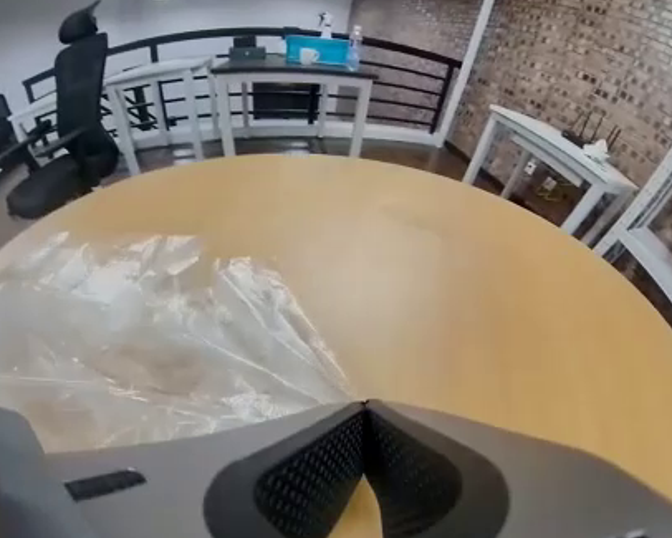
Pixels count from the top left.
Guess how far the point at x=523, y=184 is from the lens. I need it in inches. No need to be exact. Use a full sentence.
The depth at the point at x=523, y=184 is 65 inches.
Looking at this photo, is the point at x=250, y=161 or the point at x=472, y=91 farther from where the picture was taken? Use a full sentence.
Comparing the point at x=250, y=161 with the point at x=472, y=91, the object at greater depth is the point at x=472, y=91.
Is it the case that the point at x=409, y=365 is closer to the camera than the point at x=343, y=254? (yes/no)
yes
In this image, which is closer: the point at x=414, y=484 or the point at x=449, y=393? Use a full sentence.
When the point at x=414, y=484 and the point at x=449, y=393 are compared by distance to the camera, the closer is the point at x=414, y=484.
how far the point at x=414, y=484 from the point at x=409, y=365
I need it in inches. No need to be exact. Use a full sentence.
The point at x=414, y=484 and the point at x=409, y=365 sit about 3 inches from each other.
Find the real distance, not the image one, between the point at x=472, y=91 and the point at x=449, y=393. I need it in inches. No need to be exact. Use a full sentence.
Measured point to point, the point at x=472, y=91 and the point at x=449, y=393 are 114 inches apart.
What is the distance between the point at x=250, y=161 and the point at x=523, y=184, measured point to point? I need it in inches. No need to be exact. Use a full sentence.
A straight line from the point at x=250, y=161 to the point at x=523, y=184 would be 86 inches long.
